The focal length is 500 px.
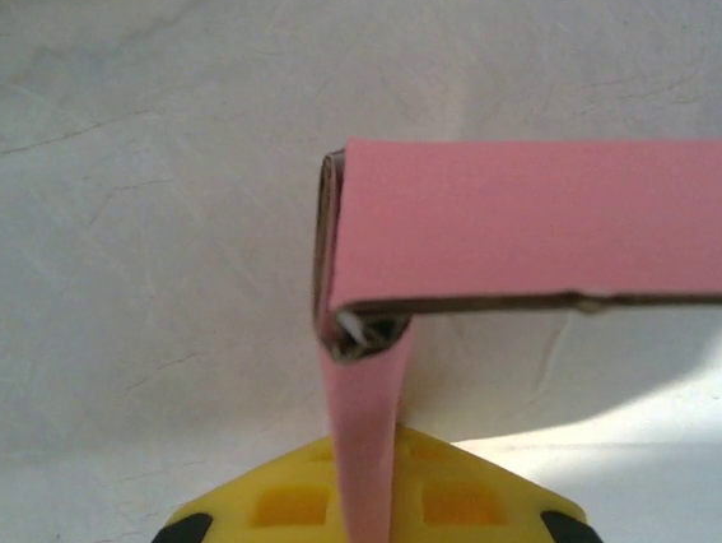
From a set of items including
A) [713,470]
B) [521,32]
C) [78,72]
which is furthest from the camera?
[713,470]

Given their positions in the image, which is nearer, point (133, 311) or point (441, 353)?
point (133, 311)

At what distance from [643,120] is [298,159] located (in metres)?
0.104

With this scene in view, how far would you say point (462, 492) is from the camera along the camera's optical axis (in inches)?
2.78

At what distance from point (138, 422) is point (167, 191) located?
0.054m

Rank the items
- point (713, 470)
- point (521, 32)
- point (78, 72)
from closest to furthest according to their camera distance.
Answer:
point (78, 72)
point (521, 32)
point (713, 470)

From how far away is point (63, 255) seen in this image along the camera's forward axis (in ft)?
0.366

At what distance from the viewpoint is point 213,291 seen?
0.120 meters

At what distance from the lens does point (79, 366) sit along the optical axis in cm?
11.3

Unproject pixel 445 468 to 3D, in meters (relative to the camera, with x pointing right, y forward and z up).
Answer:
(0.013, 0.074, -0.029)

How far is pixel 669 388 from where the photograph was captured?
15.3cm

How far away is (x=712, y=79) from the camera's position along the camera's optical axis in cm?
15.2

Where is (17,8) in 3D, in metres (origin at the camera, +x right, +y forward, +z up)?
(-0.074, 0.107, 0.056)

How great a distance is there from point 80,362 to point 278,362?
44 mm

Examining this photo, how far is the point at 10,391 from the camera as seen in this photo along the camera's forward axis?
0.110 meters

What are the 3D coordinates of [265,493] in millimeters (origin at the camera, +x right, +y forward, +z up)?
(-13, 69, -31)

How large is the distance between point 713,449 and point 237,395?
0.496ft

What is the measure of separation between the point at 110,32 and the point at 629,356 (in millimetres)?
163

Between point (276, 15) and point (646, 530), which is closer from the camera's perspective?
point (276, 15)

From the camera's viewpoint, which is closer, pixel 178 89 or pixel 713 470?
pixel 178 89

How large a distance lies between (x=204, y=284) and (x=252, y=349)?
0.019m

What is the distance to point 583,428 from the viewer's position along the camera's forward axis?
0.148 metres

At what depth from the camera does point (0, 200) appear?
108 millimetres
